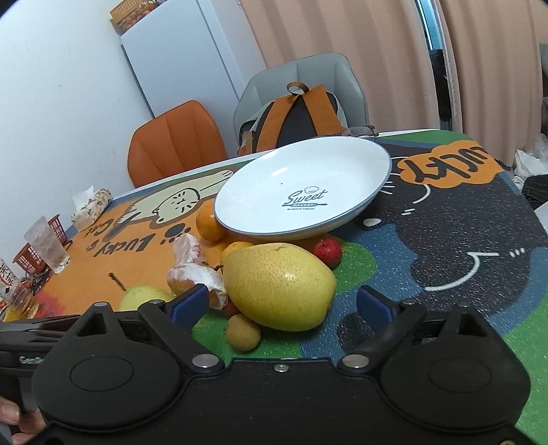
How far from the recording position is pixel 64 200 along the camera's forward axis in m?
0.717

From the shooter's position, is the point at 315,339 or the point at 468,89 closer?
the point at 315,339

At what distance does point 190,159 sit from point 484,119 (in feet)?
5.507

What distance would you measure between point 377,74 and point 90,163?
1487mm

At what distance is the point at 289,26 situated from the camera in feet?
3.624

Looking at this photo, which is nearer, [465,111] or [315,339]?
[315,339]

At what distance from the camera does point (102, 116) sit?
87.3 cm

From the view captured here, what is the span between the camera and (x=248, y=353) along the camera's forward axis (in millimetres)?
172

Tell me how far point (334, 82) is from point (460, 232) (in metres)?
0.653

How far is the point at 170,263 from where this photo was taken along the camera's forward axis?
298mm

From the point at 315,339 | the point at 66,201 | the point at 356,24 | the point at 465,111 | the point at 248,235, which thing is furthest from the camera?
the point at 465,111

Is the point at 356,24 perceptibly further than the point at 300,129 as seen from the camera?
Yes

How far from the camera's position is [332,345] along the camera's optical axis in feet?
0.517

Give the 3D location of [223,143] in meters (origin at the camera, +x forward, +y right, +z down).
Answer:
(1.130, -0.269, -0.385)

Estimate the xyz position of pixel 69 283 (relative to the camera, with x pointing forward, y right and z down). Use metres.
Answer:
(0.362, -0.416, 0.113)

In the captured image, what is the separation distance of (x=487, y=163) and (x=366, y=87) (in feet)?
4.009

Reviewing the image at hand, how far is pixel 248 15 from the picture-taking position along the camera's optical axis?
42.91 inches

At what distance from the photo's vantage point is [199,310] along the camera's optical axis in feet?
0.387

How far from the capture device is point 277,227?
0.883 ft

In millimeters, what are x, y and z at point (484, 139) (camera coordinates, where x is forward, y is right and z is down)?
(1158, 1277, -547)

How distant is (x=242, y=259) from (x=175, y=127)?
1099 mm

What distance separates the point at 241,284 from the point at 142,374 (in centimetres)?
11.9

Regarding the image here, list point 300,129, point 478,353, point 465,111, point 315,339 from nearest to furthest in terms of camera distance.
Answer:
1. point 478,353
2. point 315,339
3. point 300,129
4. point 465,111
